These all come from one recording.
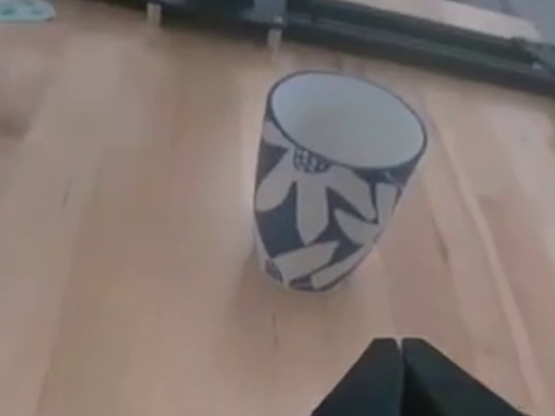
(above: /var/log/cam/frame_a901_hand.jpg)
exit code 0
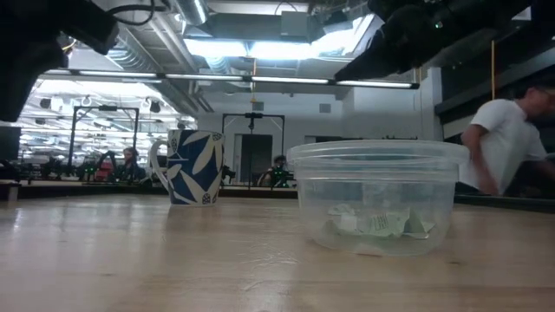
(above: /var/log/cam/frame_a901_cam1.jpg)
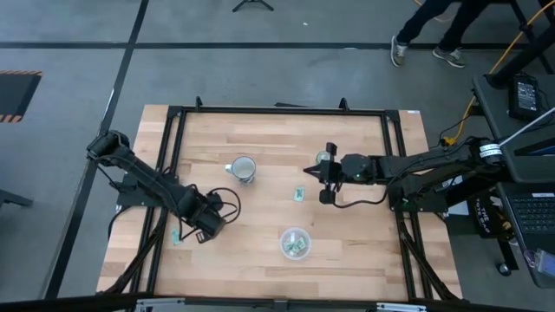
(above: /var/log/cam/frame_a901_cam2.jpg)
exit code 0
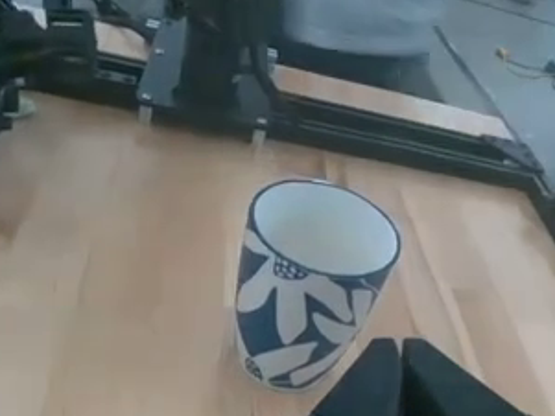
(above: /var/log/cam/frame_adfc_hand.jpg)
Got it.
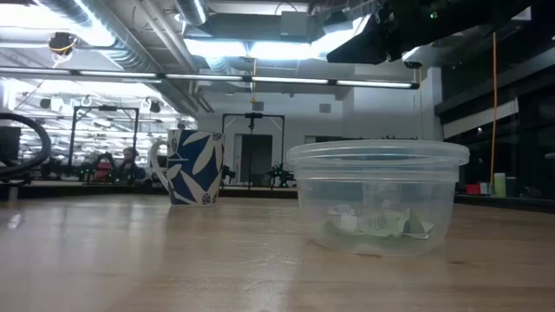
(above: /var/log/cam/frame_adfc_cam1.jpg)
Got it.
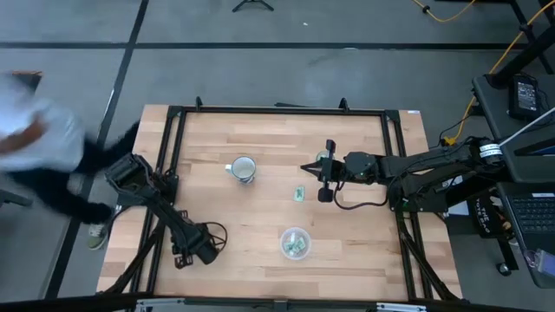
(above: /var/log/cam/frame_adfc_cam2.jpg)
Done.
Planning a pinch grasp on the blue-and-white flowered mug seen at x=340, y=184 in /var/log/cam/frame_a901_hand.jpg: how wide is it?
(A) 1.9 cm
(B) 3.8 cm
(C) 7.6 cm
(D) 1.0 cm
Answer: (C)
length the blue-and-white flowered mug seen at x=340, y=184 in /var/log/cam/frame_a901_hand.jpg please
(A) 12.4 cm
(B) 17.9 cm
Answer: (A)
